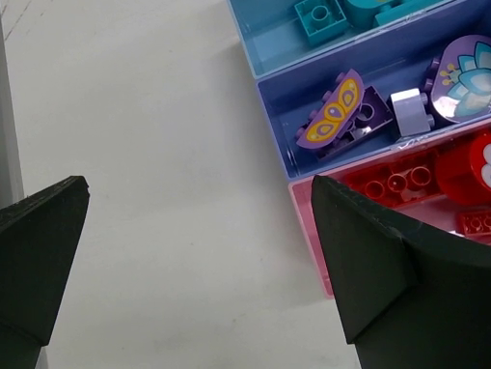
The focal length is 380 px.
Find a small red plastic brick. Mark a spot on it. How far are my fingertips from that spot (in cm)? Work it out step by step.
Where the fingertips would meet: at (196, 183), depth ≈ 14.9 cm
Small red plastic brick: at (485, 221), depth ≈ 25.8 cm
Forward = object depth - fingertip depth = 25.8 - 14.9 = 10.9 cm
Right of the fingertips ≈ 19.6 cm
Down from the fingertips ≈ 3.8 cm
Distance = √(forward² + right² + down²) = √(10.9² + 19.6² + 3.8²) = 22.7 cm
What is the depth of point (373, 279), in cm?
9.4
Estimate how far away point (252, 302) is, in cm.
31.0
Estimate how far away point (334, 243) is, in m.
0.123
